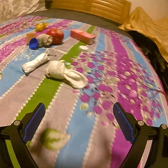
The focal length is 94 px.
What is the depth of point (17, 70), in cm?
21.7
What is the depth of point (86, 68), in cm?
27.6
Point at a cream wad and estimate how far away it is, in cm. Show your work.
Location: (62, 71)
Opposite edges: (48, 65), (87, 82)
Size in the image = √((87 − 48)² + (82 − 65)²) = 43 px
True size ≈ 10.2 cm
Depth = focal length × true size ÷ size in the image = 94 × 10.2 ÷ 43 = 22.3 cm
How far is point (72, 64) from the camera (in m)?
0.277
